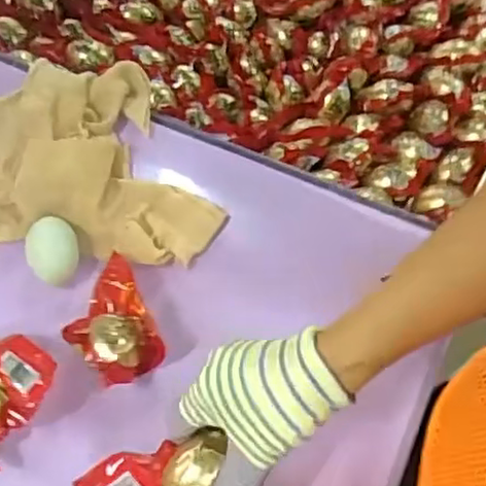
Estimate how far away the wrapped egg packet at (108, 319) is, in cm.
55.1
